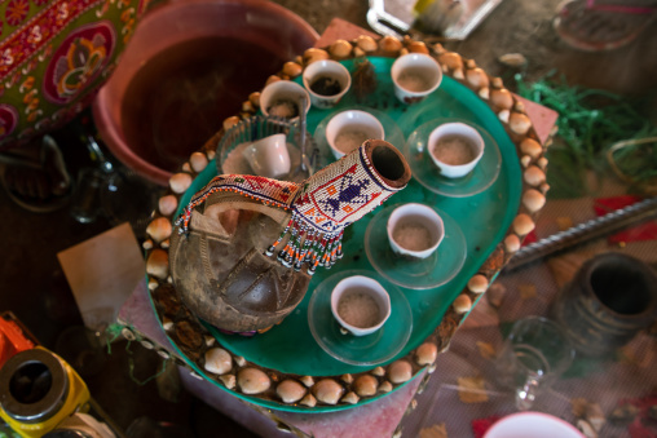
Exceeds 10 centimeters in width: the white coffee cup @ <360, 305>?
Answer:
no
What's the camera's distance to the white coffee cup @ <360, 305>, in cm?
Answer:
88.8 centimeters
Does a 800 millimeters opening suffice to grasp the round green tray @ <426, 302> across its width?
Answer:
yes
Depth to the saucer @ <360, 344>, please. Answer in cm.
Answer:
87.2 centimeters
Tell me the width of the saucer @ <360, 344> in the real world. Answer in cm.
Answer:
11.1 centimeters
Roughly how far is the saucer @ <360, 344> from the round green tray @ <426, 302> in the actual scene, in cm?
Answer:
9.7 centimeters
